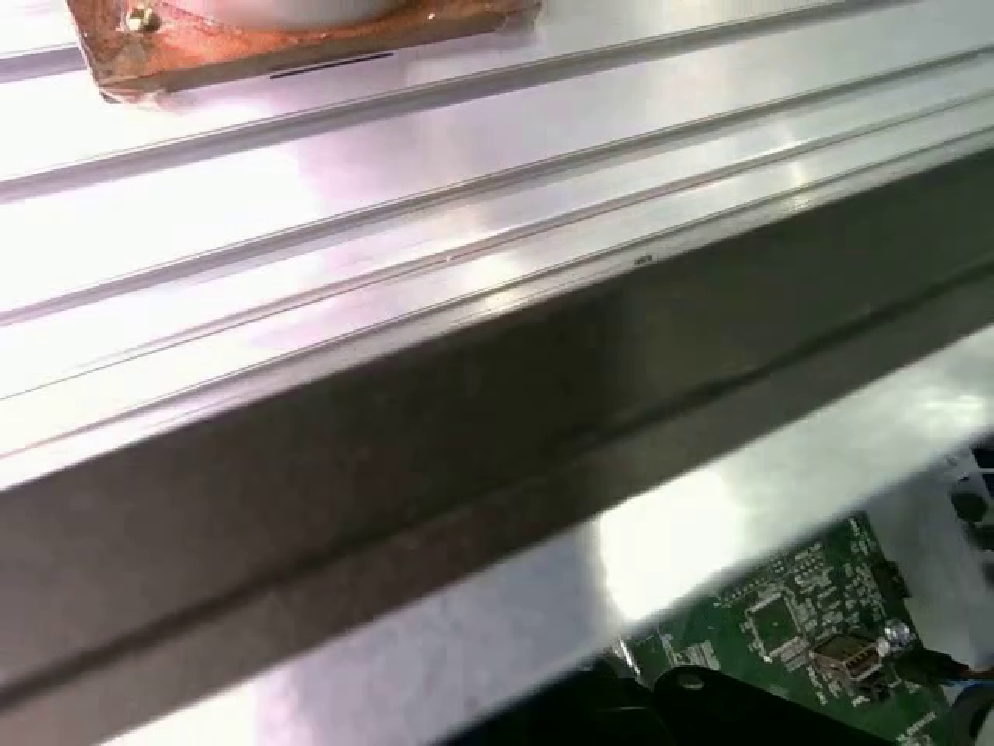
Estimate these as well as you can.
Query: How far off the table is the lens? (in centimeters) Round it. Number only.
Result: 20
